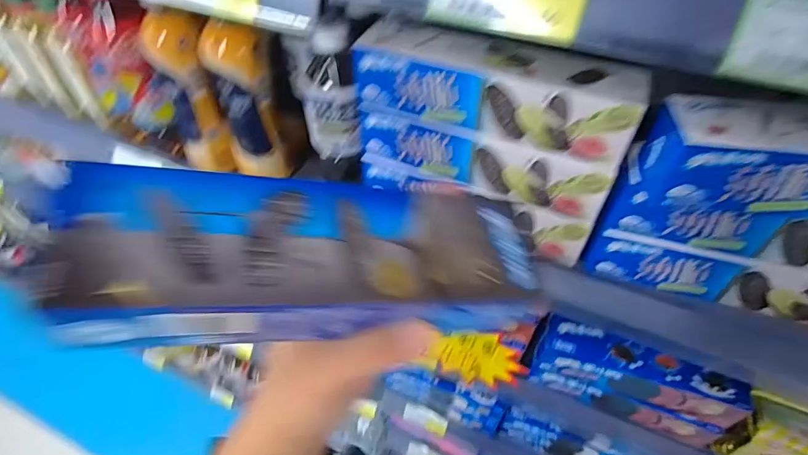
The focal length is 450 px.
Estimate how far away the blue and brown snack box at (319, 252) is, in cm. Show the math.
Edges: (49, 252), (528, 252)
Physical size ≈ 20.0 cm
Size in pixels = 528 − 49 = 479 px
Distance from the camera = focal length × physical size ÷ size in pixels = 450 × 20.0 ÷ 479 = 18.8 cm
